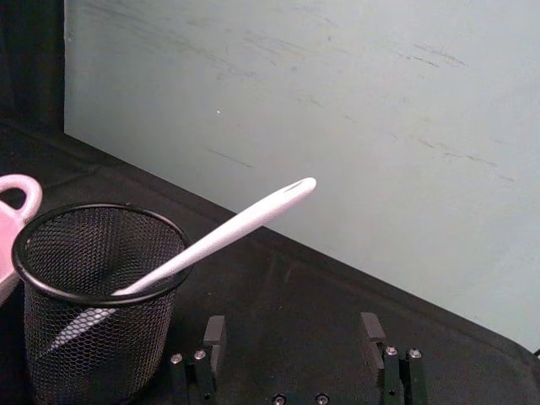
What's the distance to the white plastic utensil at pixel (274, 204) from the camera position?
0.148 m.
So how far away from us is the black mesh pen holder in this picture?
0.166 m from the camera.
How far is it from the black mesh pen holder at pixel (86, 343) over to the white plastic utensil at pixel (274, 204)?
Somewhere around 0.119 m.
